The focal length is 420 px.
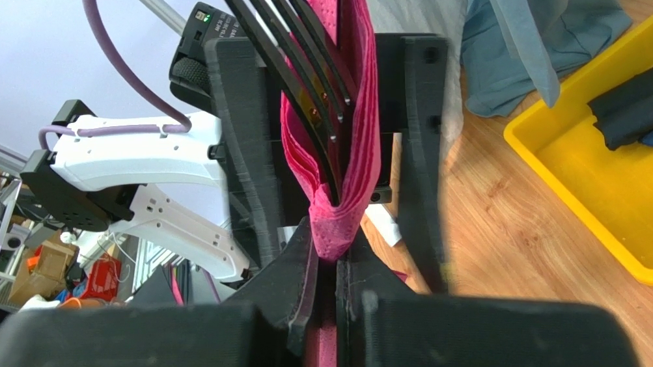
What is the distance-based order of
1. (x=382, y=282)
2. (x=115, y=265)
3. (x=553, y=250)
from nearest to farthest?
(x=382, y=282)
(x=553, y=250)
(x=115, y=265)

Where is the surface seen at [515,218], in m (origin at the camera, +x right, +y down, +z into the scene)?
(0.241, 0.045, 0.533)

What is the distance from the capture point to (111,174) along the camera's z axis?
39.5 cm

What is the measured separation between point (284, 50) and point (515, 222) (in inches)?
19.71

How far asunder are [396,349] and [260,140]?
15.4 centimetres

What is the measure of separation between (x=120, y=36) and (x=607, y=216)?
0.764 m

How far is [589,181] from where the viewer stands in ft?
1.614

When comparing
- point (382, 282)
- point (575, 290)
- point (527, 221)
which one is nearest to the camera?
point (382, 282)

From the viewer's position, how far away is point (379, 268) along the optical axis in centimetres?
9.6

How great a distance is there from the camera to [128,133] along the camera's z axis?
38.8 centimetres

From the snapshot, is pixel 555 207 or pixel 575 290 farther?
pixel 555 207

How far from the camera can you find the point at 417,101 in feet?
0.629

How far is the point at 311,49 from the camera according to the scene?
110 millimetres

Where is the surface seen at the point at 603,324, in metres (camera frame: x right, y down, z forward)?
(0.022, 0.011, 0.033)

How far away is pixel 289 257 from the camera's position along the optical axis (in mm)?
104

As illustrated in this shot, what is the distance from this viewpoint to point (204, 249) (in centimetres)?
56.2

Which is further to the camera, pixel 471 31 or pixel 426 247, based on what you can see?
pixel 471 31

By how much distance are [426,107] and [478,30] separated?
61.5 cm

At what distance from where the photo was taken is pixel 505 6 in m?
0.411

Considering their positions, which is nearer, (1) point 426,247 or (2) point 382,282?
(2) point 382,282

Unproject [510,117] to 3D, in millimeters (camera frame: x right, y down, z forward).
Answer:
(271, -98, 613)

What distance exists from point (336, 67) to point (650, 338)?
1.456 ft

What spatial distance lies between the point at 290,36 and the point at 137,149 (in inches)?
12.24
